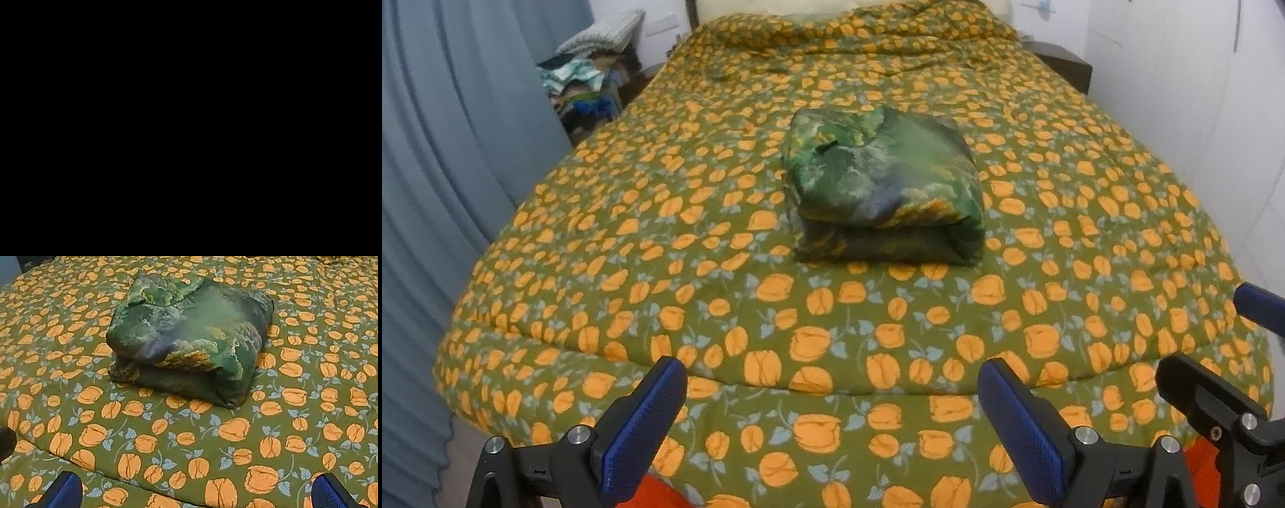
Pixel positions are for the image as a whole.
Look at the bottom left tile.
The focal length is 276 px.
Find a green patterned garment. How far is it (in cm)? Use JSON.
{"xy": [189, 338], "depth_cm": 44.3}
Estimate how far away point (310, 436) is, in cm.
43.2
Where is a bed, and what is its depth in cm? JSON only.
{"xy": [346, 401], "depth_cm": 48.5}
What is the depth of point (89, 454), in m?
0.419
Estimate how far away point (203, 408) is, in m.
0.482
